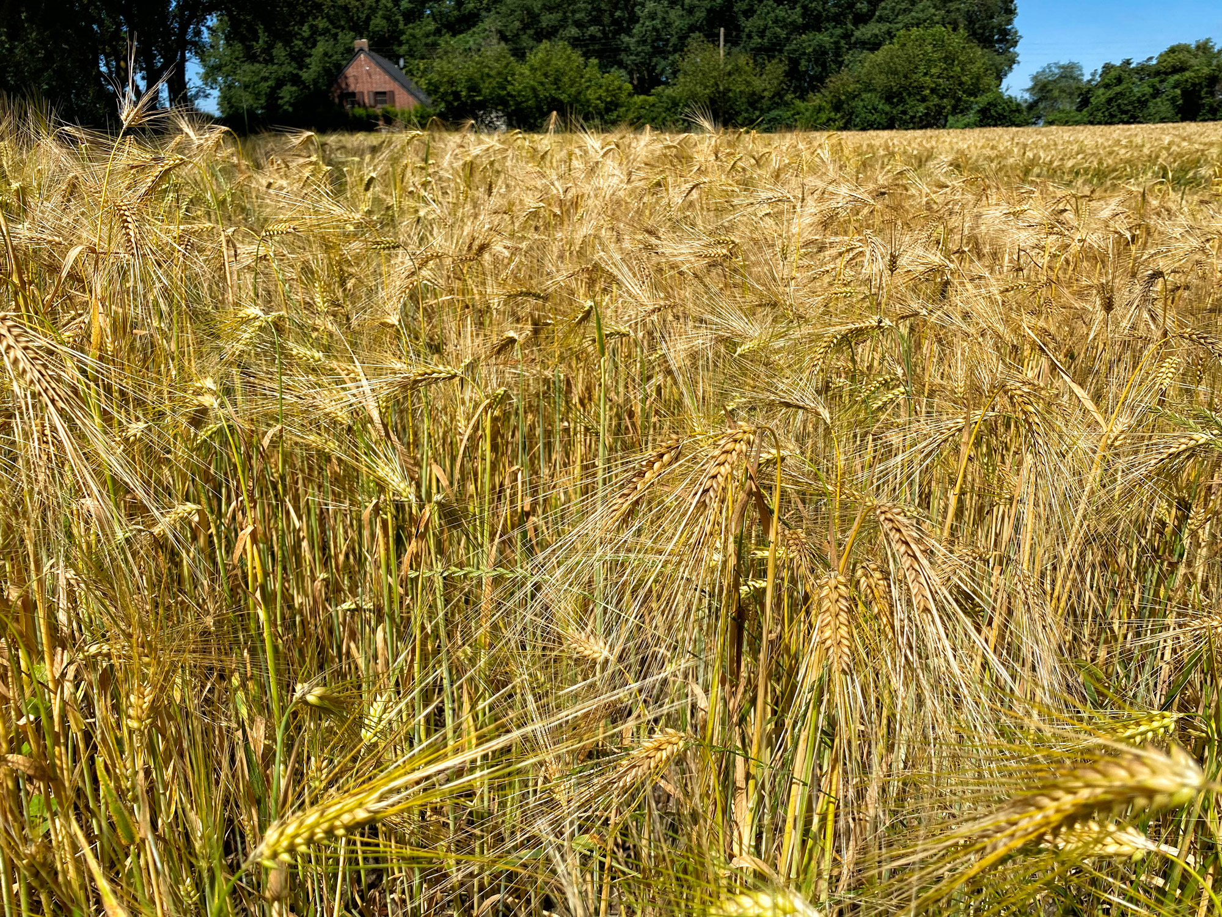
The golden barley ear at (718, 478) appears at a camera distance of 29.6 inches.
